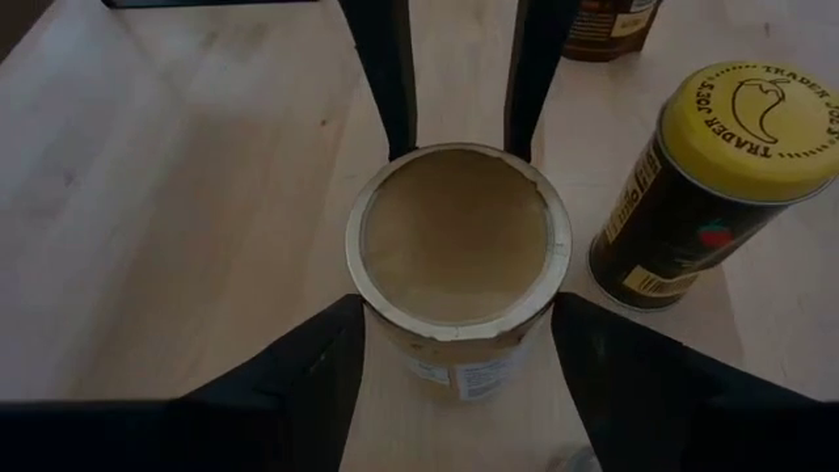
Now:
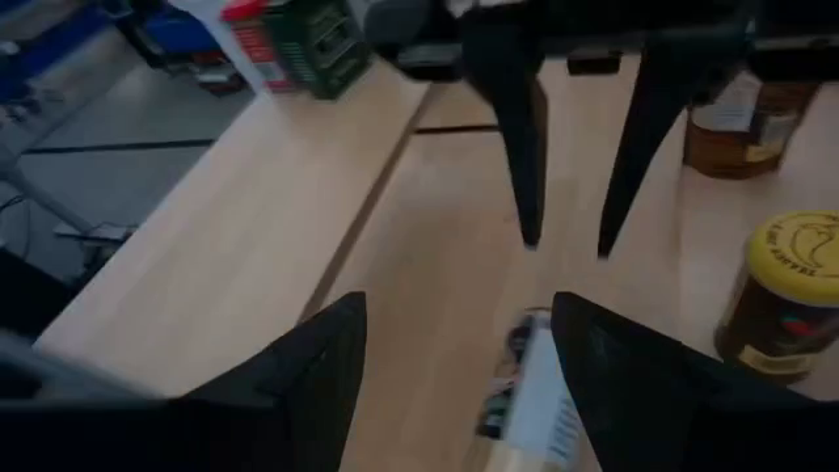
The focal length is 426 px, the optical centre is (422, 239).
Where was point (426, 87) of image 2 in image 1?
out of view
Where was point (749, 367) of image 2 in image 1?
[631, 292]
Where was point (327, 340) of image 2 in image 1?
on the gripper
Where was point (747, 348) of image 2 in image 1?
[637, 269]
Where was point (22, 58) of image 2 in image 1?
out of view
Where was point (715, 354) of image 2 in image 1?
[590, 278]
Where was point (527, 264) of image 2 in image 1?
[352, 179]
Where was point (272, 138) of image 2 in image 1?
out of view
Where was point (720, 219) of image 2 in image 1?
[585, 108]
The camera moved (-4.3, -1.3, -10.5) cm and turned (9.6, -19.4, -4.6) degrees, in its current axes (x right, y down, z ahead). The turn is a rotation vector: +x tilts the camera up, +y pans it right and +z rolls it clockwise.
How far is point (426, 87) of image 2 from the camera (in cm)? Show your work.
In image 1: out of view, so can't triangulate
Depth by eye ≈ 31.7 cm
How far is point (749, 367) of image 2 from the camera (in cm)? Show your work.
In image 1: (631, 292)
Lens distortion: small
With the camera's turn undone = (631, 292) rotated by (-9.6, 19.4, 4.6) degrees = (863, 424)
Disparity in x = 863 - 749 = 114 px
Pixels from centre = 863 - 422 = 441 px
Depth = (focal length · move right - pixels from centre · move ahead) / disparity = (426 · (-4.3) - 441 · (-10.5)) / 114 = (-1831.8 - (-4630.5)) / 114 = 2798.7 / 114 = 24.5 cm
